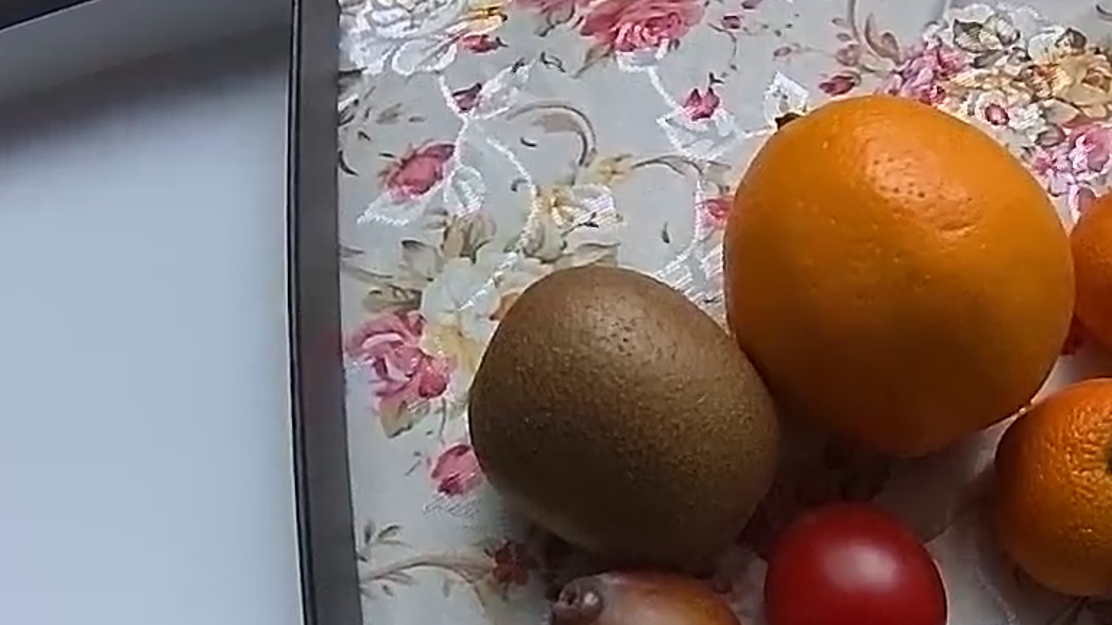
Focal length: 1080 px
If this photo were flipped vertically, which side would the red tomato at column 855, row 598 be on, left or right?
right
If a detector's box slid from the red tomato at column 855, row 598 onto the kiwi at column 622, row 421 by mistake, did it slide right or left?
left
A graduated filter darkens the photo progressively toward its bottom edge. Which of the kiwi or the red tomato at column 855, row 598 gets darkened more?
the red tomato
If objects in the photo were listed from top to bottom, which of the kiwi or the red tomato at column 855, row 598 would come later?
the red tomato
